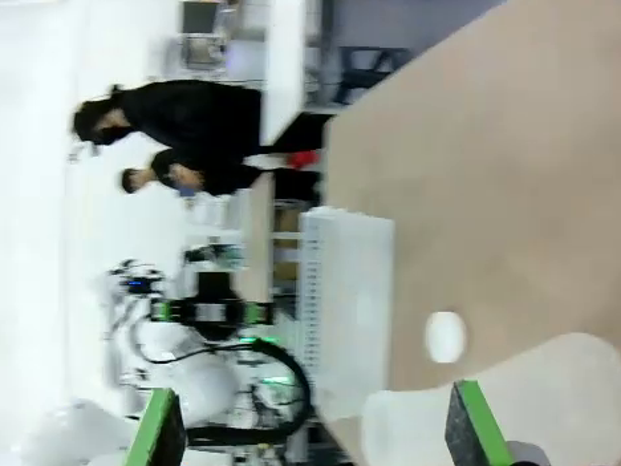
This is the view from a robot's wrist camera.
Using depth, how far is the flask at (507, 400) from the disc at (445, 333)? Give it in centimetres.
It's about 23.9 cm.
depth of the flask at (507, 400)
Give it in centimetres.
It's about 24.0 cm away.
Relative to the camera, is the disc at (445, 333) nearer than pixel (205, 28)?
yes
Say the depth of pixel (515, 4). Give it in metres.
It's about 0.386 m away.
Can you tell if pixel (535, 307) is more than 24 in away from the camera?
no
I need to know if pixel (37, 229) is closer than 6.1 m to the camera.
yes
